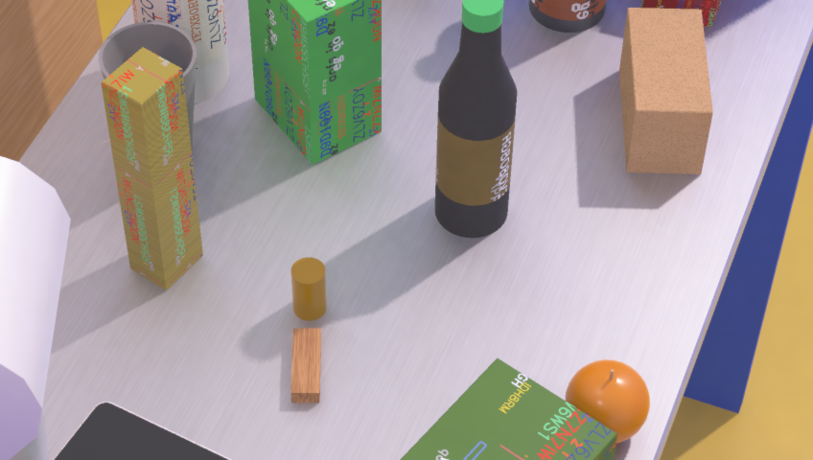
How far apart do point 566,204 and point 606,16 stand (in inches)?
9.04

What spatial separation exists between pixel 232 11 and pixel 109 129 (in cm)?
34.7

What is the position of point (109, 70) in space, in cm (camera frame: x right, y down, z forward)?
(-23.9, -12.9, 153.2)

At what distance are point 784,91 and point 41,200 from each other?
87.0 cm

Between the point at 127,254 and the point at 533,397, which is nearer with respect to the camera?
the point at 533,397

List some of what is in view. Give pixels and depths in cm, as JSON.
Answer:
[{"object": "block", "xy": [306, 365], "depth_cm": 143.6}, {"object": "bottle", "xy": [476, 127], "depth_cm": 143.8}]

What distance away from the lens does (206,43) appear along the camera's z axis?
62.49 inches

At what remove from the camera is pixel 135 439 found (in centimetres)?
139.7

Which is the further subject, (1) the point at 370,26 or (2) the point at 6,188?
(1) the point at 370,26

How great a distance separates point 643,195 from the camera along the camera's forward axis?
5.144ft

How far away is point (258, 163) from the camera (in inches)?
62.47

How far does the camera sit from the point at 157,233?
56.87 inches

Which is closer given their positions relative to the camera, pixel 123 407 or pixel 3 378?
pixel 3 378

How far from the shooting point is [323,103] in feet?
5.052

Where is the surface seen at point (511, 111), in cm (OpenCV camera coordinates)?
(8.0, -9.0, 144.5)

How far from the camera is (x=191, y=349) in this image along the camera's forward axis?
1461 mm

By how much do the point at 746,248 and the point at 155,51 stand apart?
83.2 centimetres

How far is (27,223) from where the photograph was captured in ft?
3.066
